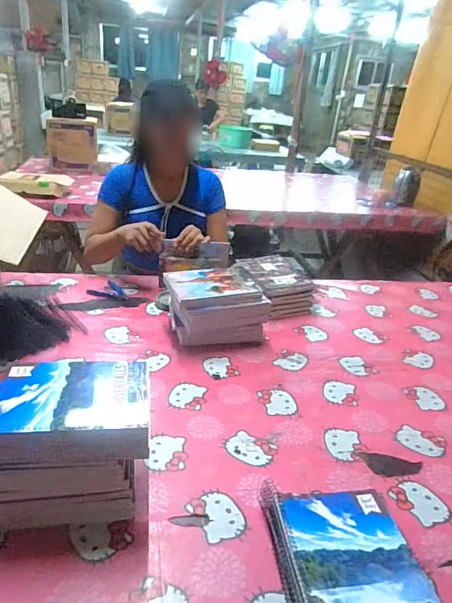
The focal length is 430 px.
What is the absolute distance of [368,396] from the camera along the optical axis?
0.925m

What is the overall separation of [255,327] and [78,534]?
59.3 cm

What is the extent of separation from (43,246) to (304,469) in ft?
7.816

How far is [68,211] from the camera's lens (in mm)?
2162

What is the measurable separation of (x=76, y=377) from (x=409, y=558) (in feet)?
1.609

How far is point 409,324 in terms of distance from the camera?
4.117 feet

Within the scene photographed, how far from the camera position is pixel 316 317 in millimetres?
1242

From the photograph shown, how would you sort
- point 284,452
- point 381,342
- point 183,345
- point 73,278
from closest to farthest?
1. point 284,452
2. point 183,345
3. point 381,342
4. point 73,278

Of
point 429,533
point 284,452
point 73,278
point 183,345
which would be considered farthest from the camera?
point 73,278

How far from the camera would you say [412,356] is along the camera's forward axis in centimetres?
110.1

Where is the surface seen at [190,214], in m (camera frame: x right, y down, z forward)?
(-0.119, -0.289, 1.441)

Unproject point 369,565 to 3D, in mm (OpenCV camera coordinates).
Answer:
(172, 315, 518)

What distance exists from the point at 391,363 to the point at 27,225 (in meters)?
0.932

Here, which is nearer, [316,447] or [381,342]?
[316,447]

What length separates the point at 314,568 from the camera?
504 mm

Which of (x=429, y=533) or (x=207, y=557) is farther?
(x=429, y=533)

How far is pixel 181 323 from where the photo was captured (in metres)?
0.994

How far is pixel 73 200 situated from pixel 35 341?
142.5 centimetres

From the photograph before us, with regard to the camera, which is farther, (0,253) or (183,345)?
(183,345)

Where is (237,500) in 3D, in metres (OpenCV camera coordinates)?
(0.017, 0.299, 0.649)

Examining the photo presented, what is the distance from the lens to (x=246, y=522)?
616 millimetres

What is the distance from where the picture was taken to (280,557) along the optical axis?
0.563 metres

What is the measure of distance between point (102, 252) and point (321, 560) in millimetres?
1072
